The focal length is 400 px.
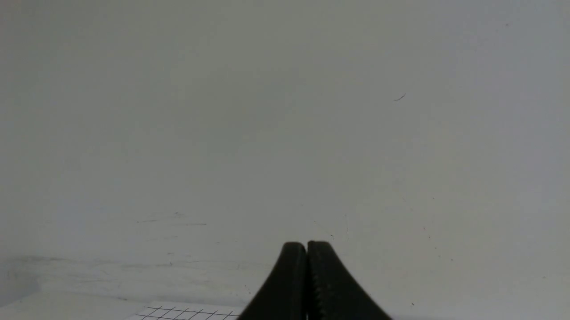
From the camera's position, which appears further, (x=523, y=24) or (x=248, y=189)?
(x=248, y=189)

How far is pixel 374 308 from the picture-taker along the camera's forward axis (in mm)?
81

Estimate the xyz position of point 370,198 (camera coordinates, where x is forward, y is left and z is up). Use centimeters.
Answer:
(80.1, -15.3, -6.1)

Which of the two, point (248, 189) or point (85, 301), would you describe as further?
point (85, 301)

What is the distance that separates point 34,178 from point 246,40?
29.40 inches

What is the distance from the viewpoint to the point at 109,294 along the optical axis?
1147 mm

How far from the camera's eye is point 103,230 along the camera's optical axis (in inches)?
43.09

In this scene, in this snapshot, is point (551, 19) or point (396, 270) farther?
point (396, 270)

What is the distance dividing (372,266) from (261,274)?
0.912 ft

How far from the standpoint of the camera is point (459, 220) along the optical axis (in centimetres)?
74.1

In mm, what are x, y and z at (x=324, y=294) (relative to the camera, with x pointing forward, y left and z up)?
(86, -7, -27)

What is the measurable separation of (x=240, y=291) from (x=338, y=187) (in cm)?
39.4

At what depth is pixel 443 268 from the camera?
770mm

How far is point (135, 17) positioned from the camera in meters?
0.90

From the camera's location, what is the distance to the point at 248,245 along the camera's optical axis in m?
0.95

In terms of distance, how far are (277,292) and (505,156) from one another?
709 mm

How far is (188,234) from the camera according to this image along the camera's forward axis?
101.0cm

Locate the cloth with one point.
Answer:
[187, 310]
